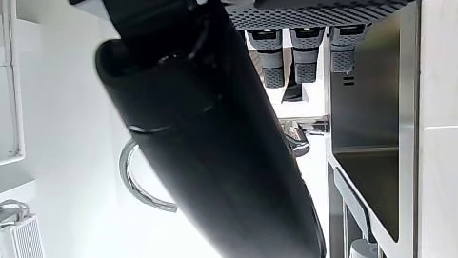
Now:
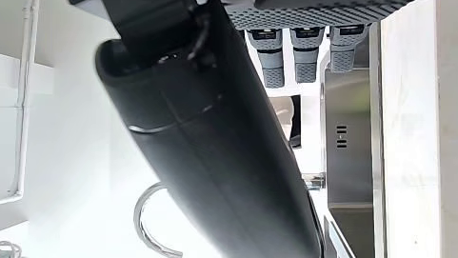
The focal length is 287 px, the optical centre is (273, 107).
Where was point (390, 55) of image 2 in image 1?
out of view
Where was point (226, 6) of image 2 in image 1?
on the gripper
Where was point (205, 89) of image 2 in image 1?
on the gripper
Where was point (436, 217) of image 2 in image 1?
out of view
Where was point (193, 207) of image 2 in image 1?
on the gripper
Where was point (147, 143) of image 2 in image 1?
on the gripper
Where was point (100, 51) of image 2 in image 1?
on the gripper
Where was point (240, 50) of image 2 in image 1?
on the gripper
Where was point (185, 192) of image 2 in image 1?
on the gripper
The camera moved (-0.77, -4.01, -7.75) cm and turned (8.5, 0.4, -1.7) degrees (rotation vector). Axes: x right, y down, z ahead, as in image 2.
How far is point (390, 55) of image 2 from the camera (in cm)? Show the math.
Match in image 1: out of view, so can't triangulate
Estimated depth ≈ 25.5 cm
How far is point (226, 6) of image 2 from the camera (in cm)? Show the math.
Match in image 1: it moves with the camera, so can't triangulate
Estimated depth ≈ 6.8 cm
